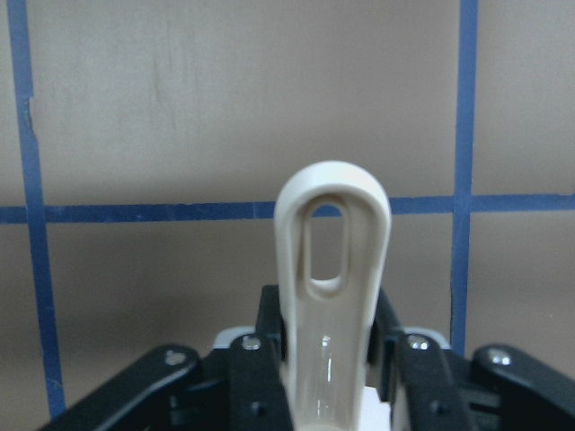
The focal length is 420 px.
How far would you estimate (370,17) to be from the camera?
23.2cm

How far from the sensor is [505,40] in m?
0.23

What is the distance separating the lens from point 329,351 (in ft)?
0.50

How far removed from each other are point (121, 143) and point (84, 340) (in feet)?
0.39

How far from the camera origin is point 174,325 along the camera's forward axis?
24.7 cm

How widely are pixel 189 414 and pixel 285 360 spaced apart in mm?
40

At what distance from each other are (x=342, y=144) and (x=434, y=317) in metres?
0.12

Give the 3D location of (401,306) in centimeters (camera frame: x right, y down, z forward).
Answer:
(6.5, 5.5, 24.7)

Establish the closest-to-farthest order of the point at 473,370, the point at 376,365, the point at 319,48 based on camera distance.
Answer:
the point at 473,370 → the point at 376,365 → the point at 319,48

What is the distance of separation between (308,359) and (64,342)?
0.557 ft

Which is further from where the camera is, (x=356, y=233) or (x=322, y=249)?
(x=322, y=249)

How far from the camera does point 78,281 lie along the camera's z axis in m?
0.24

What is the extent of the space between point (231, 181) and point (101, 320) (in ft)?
0.37

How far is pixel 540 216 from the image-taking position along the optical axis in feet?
0.81

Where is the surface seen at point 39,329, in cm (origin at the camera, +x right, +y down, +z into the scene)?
(-14.8, 6.8, 24.4)

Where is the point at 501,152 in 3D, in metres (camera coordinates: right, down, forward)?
(0.122, -0.036, 0.240)

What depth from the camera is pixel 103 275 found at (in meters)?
0.24

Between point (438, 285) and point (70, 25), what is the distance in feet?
0.84

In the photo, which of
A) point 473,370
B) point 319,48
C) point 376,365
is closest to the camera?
point 473,370

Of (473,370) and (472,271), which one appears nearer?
(473,370)

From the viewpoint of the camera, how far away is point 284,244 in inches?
5.08

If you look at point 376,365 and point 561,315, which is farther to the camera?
point 561,315

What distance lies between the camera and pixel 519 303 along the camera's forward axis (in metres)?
0.25
